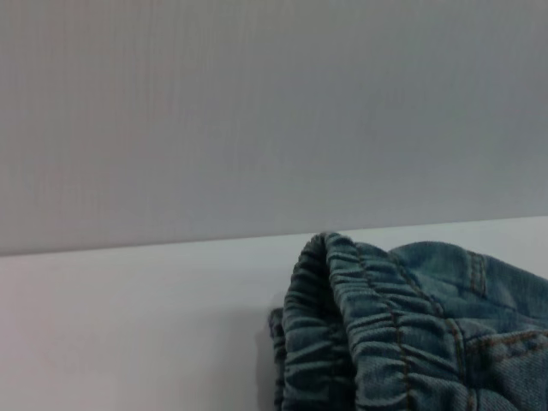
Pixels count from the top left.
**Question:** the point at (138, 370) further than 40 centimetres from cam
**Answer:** no

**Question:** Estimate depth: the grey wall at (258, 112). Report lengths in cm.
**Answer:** 28.4 centimetres

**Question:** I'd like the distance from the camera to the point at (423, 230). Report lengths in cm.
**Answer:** 38.0 centimetres

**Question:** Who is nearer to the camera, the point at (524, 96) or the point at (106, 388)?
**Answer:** the point at (106, 388)

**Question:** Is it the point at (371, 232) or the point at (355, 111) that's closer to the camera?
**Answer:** the point at (355, 111)

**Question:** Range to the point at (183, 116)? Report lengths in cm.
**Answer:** 27.2 centimetres

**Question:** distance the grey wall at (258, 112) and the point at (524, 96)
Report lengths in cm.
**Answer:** 17.9 centimetres

